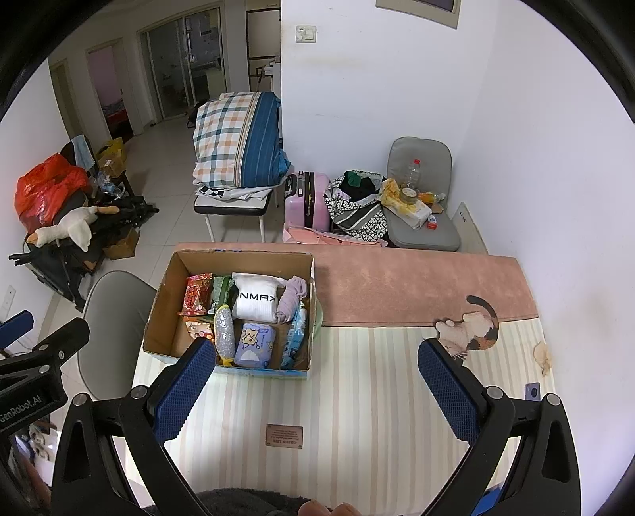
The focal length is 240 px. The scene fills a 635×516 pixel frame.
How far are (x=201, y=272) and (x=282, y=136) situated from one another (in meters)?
0.914

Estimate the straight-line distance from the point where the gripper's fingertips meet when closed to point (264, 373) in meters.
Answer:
0.319

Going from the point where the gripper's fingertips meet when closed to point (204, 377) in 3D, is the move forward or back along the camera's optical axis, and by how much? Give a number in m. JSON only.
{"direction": "back", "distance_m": 0.034}

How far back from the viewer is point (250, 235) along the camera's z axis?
5.382 feet

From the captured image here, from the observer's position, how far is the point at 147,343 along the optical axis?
384 millimetres

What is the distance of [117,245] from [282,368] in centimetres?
175.6

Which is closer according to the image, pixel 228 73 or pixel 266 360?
pixel 266 360

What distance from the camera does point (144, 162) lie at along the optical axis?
7.513 feet

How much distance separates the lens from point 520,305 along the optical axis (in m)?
0.570

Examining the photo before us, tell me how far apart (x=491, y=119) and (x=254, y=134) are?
1153 millimetres

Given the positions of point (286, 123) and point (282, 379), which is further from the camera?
point (286, 123)

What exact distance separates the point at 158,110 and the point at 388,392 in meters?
4.960

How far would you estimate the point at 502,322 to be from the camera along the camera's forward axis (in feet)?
1.768

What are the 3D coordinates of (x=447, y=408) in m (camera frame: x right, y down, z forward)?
(0.054, 0.056, 0.076)

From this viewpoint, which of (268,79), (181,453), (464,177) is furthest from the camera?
(268,79)

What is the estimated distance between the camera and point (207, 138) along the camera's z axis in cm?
106.7

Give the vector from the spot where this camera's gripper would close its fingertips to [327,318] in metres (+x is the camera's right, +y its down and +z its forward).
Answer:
(0.030, 0.074, 0.422)

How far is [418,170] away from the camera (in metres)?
1.127

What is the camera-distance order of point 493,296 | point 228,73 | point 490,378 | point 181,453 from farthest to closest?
point 228,73
point 493,296
point 490,378
point 181,453

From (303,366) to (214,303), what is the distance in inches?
9.54

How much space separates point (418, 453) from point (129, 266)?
1.966 meters

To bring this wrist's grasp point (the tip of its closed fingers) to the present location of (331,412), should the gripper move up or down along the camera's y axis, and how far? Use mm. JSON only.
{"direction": "down", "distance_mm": 249}

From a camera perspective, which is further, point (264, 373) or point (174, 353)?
point (174, 353)

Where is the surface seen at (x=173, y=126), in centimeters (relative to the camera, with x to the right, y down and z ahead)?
(-222.4, -227.4, 291.6)

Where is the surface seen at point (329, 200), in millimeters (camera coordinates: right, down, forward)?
(76, -336, 1152)

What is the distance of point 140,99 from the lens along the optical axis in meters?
2.551

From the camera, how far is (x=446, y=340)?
0.518 metres
